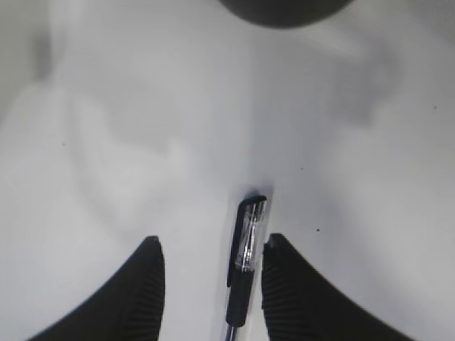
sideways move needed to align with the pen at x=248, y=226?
Measured left/right from the fingertips, the pen at x=248, y=226 sits 19 millimetres right.

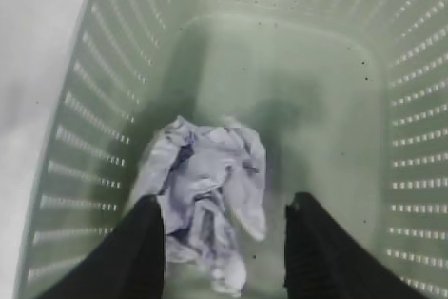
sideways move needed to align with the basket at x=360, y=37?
Measured left/right from the fingertips, the basket at x=360, y=37 sits 75 millimetres right.

